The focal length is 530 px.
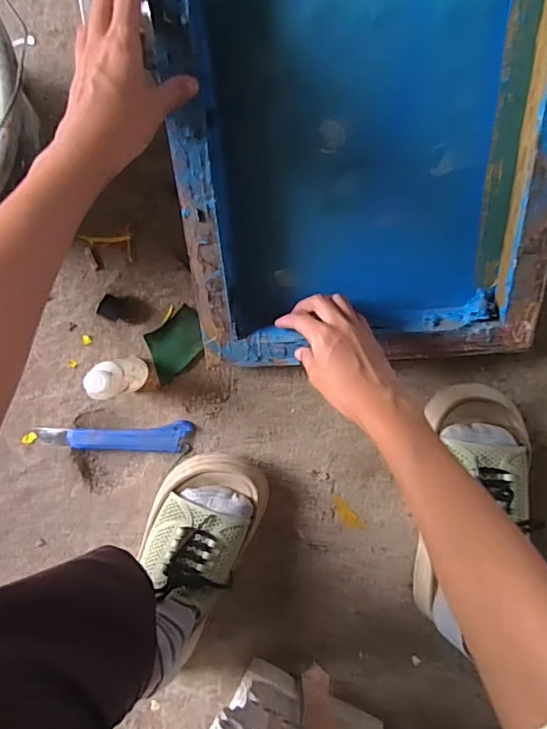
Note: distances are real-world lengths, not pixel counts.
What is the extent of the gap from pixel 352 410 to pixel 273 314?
0.144 metres

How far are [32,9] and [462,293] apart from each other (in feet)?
1.675

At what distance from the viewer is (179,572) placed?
49.1 centimetres

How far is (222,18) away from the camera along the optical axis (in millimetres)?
385

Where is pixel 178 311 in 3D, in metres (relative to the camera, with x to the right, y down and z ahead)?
(-0.097, -0.055, 0.550)

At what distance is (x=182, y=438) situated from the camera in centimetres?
55.3

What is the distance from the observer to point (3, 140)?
395 millimetres

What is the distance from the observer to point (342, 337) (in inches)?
17.11

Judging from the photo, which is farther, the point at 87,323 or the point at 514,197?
the point at 87,323

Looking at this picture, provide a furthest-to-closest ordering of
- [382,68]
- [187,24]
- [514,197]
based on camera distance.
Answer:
[514,197], [382,68], [187,24]

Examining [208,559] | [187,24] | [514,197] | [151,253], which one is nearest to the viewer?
[187,24]

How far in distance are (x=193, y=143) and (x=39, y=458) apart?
37.4 centimetres

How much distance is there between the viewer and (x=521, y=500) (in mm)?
493

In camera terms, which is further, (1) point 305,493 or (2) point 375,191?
(1) point 305,493

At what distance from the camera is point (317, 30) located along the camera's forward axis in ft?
1.281

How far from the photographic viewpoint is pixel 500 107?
0.412 meters

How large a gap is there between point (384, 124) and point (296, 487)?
35.3 cm

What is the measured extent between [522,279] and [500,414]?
0.412ft

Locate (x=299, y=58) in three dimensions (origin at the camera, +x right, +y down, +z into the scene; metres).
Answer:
(0.020, -0.232, 0.401)

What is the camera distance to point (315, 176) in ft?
1.473

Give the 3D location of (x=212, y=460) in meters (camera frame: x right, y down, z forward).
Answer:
(-0.060, 0.095, 0.534)

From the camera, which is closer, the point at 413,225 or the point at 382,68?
the point at 382,68

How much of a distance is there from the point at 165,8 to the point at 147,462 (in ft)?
1.346
